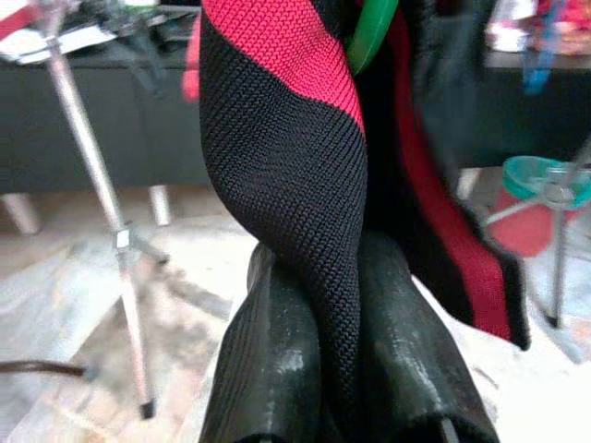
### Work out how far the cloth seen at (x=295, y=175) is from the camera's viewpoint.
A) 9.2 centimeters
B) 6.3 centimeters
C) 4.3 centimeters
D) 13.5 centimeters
B)

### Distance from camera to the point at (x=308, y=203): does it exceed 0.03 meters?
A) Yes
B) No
A)

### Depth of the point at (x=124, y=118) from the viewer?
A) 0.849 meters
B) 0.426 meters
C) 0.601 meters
A)

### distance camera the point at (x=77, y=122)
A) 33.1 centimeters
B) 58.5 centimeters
B)

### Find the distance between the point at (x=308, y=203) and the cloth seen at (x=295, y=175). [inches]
0.2 inches

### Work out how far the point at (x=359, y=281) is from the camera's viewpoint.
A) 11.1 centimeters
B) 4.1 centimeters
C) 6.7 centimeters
C)

